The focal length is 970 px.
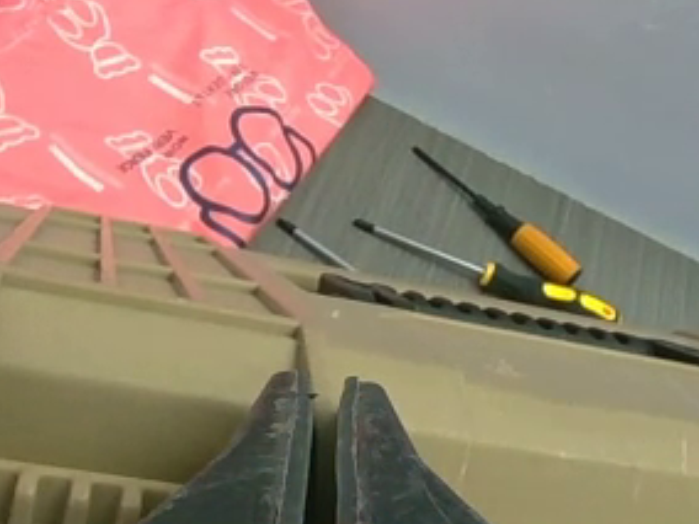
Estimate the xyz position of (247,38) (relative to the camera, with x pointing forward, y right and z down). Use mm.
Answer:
(717, -76, -165)

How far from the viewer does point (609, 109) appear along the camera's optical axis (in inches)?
31.51

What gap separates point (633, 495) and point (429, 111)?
69.6 centimetres

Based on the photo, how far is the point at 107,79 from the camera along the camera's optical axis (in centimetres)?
65.2

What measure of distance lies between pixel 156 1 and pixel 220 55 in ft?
0.203

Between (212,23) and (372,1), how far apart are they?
0.500ft

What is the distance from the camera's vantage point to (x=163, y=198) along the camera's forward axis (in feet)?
2.014

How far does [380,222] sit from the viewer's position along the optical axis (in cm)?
70.1

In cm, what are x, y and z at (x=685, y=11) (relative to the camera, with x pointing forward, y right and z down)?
(72.6, 25.0, -18.7)

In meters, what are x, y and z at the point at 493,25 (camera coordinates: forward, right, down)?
(0.780, 0.115, -0.189)

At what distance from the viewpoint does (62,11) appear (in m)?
0.659

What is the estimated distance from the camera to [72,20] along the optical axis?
659 millimetres

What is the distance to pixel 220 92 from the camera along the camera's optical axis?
26.53 inches

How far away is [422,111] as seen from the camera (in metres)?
0.844

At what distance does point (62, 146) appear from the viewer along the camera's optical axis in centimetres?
60.4
